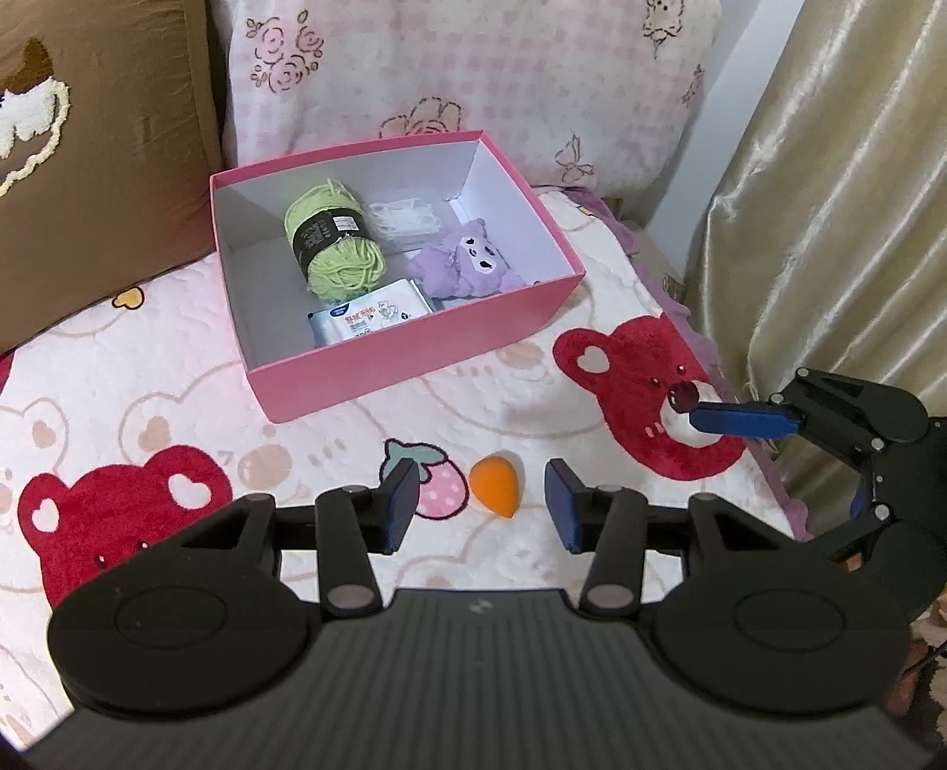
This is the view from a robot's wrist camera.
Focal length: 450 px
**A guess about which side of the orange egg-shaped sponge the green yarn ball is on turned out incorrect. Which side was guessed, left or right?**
Right.

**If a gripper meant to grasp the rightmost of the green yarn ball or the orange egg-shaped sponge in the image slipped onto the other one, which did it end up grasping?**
The green yarn ball.

